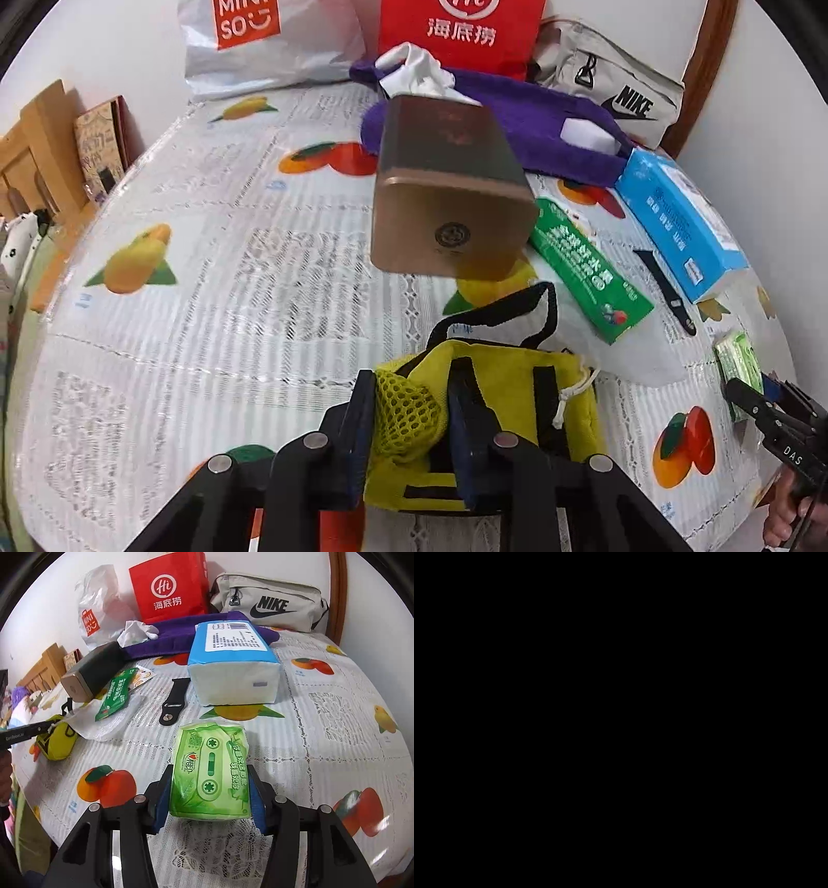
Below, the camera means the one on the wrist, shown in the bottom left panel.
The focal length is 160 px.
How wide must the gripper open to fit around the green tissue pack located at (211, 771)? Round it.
0.05 m
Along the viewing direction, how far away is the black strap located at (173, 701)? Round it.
0.19 m
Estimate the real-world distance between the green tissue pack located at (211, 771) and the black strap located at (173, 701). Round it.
0.12 m
